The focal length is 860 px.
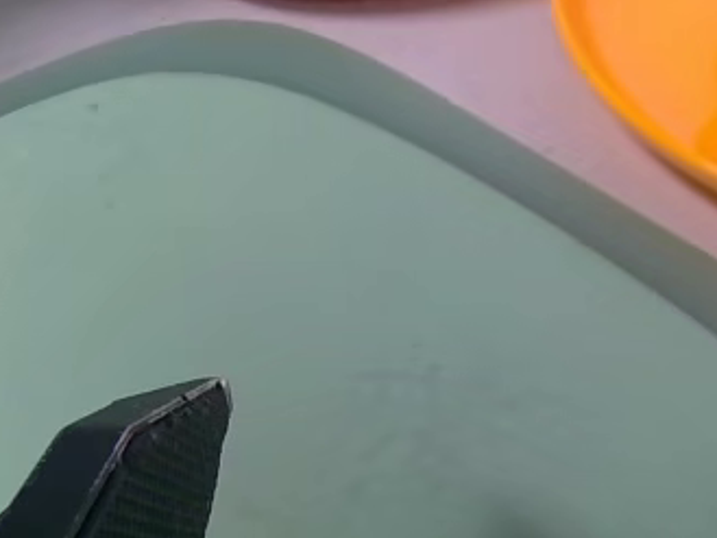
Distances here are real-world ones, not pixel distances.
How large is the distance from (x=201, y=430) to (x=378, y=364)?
8.7 cm

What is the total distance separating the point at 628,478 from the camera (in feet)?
0.48

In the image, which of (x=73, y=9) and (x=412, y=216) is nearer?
(x=412, y=216)

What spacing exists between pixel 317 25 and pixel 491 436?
157mm

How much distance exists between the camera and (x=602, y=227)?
0.625 ft

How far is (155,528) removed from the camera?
7.8cm

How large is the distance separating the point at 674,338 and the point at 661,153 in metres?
0.05

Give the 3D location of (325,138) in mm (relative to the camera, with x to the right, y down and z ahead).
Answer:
(-8, -34, 232)

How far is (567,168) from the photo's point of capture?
0.675ft

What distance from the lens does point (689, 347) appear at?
6.41 inches

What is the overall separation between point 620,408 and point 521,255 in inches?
1.75

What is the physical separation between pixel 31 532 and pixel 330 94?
19.3cm

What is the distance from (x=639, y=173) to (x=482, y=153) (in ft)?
0.13

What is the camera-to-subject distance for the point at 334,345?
0.18 metres

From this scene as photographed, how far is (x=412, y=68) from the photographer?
24.6 cm

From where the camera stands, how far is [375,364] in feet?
0.58

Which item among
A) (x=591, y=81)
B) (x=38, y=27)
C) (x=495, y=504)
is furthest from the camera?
(x=38, y=27)

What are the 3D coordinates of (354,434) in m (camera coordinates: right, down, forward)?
(-0.001, 0.033, 0.168)

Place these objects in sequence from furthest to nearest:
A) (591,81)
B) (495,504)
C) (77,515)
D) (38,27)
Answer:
1. (38,27)
2. (591,81)
3. (495,504)
4. (77,515)

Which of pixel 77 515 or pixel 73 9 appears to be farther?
pixel 73 9

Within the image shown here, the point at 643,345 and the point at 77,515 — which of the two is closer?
the point at 77,515

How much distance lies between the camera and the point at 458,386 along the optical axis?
171 millimetres

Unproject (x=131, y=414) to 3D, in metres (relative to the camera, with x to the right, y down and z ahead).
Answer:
(-0.021, 0.014, 0.082)
